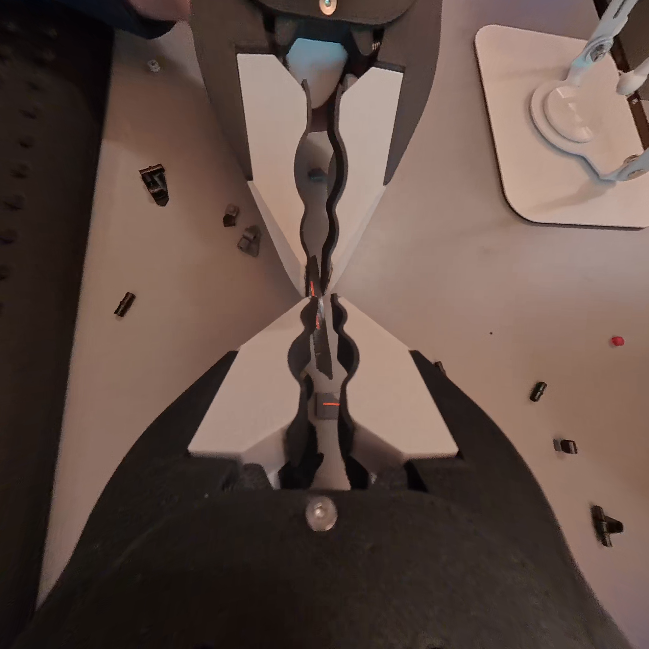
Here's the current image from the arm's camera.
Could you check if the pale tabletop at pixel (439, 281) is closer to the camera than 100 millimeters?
no
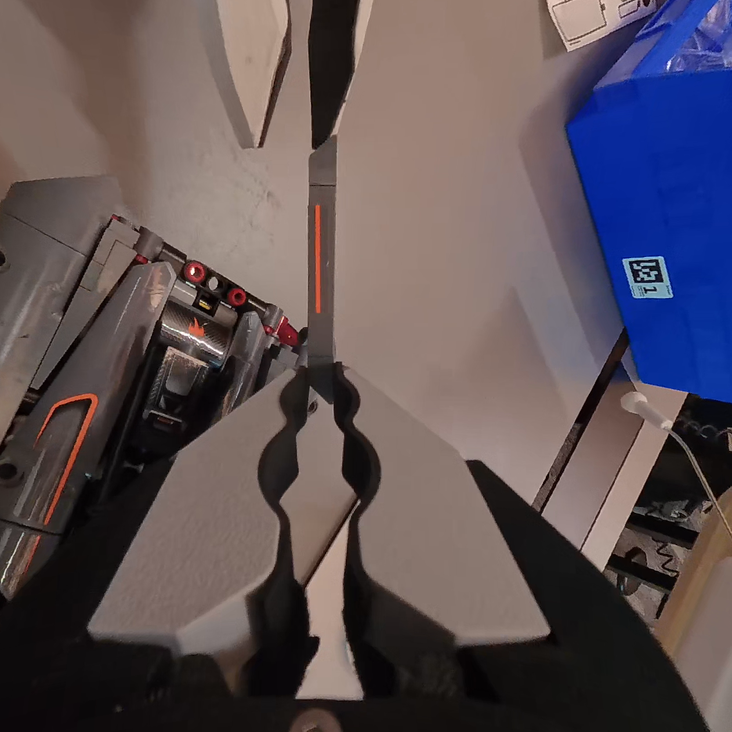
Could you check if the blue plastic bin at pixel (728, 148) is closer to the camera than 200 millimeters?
no
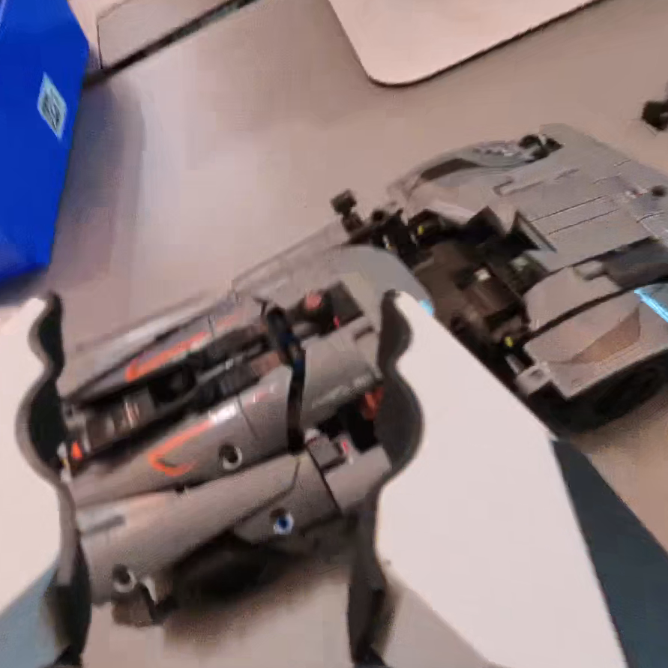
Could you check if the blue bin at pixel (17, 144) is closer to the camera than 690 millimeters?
yes
